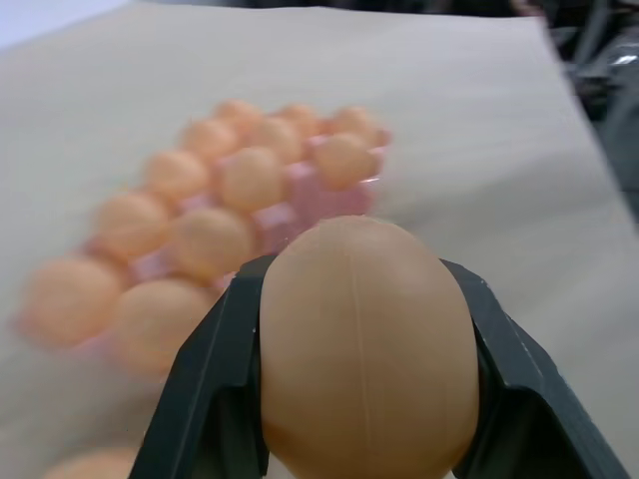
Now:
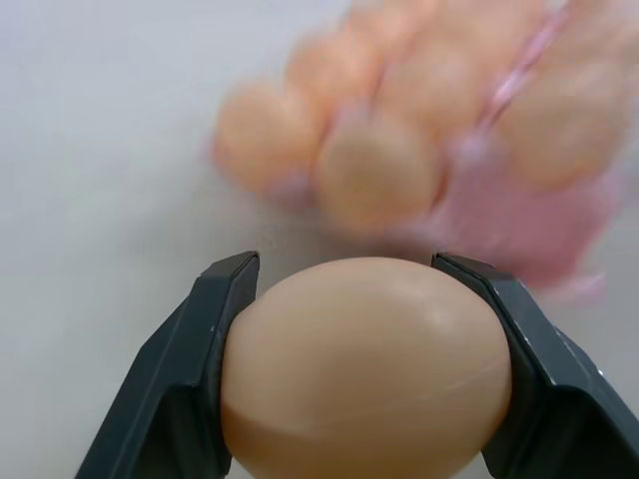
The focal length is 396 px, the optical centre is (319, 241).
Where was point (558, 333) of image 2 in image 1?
on the gripper
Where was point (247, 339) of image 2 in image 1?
moved
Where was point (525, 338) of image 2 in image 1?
on the gripper
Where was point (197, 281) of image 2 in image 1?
on the gripper
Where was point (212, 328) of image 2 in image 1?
on the gripper
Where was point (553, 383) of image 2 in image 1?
on the gripper
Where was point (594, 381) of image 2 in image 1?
on the gripper
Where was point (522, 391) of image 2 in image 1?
on the gripper
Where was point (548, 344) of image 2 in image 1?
on the gripper
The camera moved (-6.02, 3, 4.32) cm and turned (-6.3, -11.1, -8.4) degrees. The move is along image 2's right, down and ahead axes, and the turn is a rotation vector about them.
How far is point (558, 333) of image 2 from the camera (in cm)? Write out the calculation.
Same point in image 1: it moves with the camera, so can't triangulate
Estimated depth ≈ 6.4 cm
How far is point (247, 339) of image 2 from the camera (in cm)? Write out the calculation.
Same point in image 1: it moved, so can't triangulate
Estimated depth ≈ 6.4 cm
